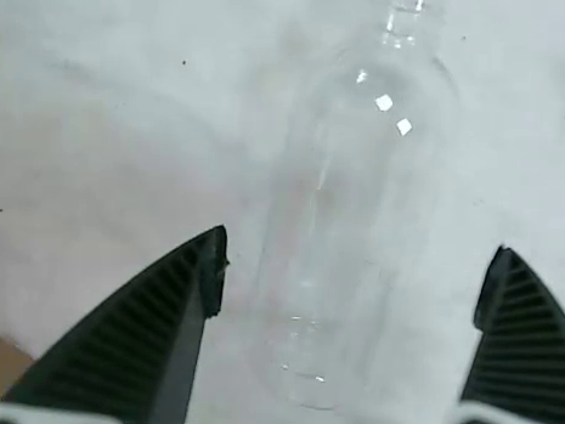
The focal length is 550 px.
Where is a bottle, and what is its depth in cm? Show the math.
Pixel: (373, 116)
Edges: (276, 173), (430, 214)
Apparent size = √((430 − 276)² + (214 − 173)²) = 159 px
Actual size ≈ 4.9 cm
Depth = focal length × actual size / apparent size = 550 × 4.9 / 159 = 16.9 cm
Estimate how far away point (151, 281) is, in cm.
11.5
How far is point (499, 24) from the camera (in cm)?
14.9
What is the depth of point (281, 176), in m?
0.174
